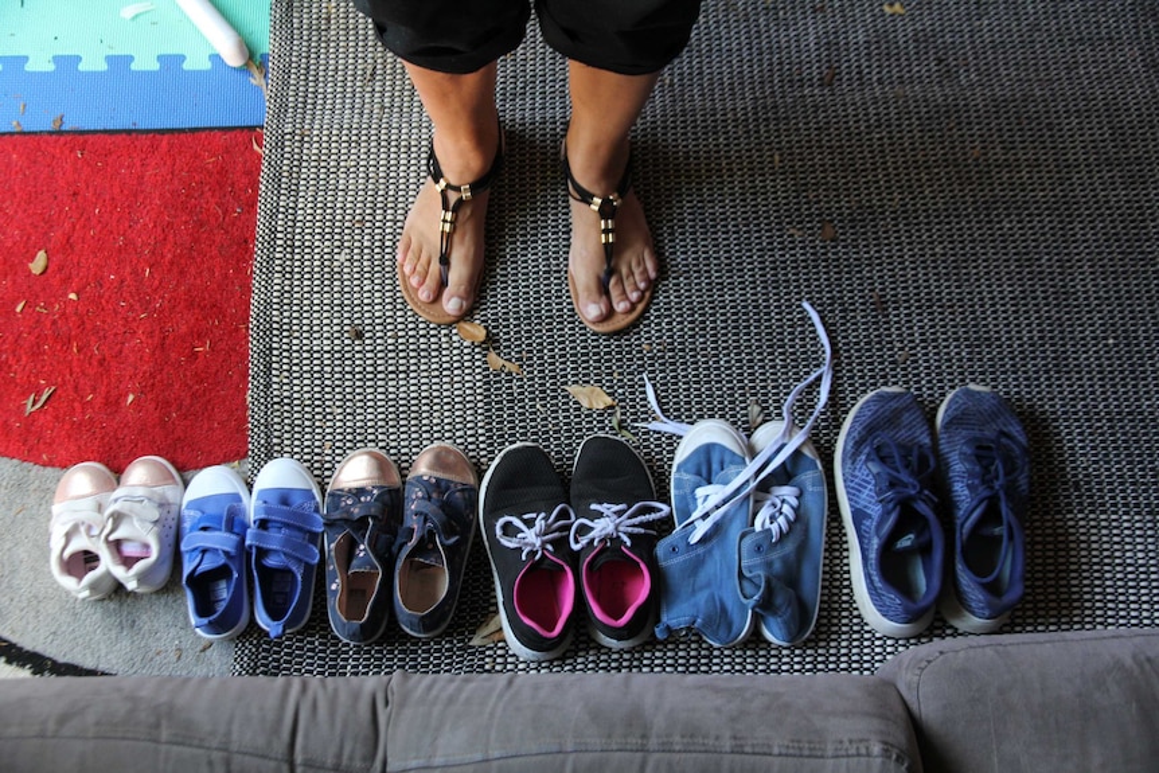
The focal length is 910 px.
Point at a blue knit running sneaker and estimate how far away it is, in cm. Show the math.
Pixel: (890, 511)
Edge pixels: (880, 390), (901, 635)
Size in the image = sqrt((901 - 880)^2 + (635 - 390)^2) = 246 px
Physical size: about 26.4 cm
Depth = focal length * physical size / size in the image = 910 * 26.4 / 246 = 97.7 cm
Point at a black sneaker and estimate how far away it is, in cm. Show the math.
Pixel: (530, 550)
Edge pixels: (516, 445), (543, 658)
Size in the image = sqrt((543 - 516)^2 + (658 - 445)^2) = 215 px
Physical size: about 23.1 cm
Depth = focal length * physical size / size in the image = 910 * 23.1 / 215 = 97.8 cm
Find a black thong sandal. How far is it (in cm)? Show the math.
Pixel: (447, 231)
Edge pixels: (425, 319), (500, 131)
Size in the image = sqrt((500 - 425)^2 + (319 - 131)^2) = 202 px
Physical size: about 22.7 cm
Depth = focal length * physical size / size in the image = 910 * 22.7 / 202 = 102.3 cm
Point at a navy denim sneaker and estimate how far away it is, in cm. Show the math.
Pixel: (983, 506)
Edge pixels: (980, 387), (986, 632)
Size in the image = sqrt((986 - 980)^2 + (632 - 387)^2) = 245 px
Physical size: about 26.5 cm
Depth = focal length * physical size / size in the image = 910 * 26.5 / 245 = 98.4 cm
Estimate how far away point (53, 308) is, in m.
1.098
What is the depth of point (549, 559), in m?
0.973
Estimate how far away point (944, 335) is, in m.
1.056
